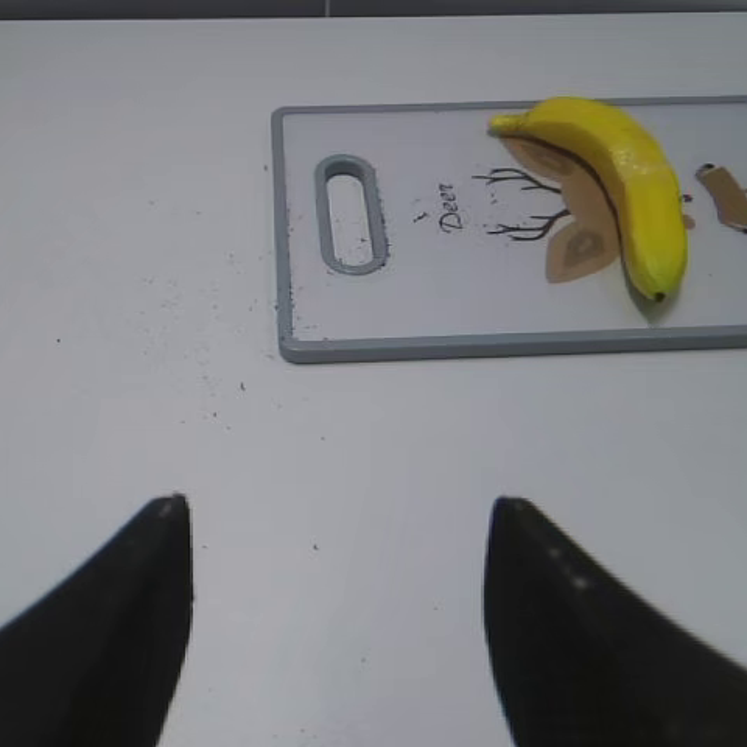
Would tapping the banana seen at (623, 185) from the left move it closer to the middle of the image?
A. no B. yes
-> A.
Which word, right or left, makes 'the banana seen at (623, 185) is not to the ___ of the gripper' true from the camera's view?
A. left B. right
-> A.
